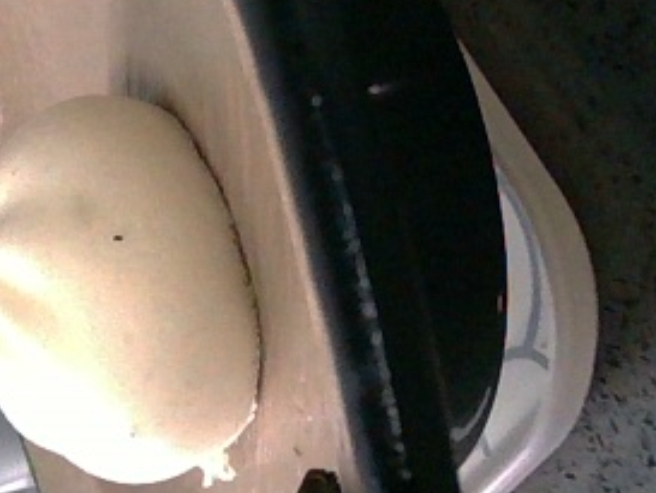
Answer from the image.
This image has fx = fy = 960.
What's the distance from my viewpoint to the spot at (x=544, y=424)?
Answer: 168 millimetres
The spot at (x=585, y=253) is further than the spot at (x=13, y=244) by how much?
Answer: 27 millimetres
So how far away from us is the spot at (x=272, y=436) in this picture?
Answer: 144 millimetres
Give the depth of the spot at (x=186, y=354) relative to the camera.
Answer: 134 millimetres
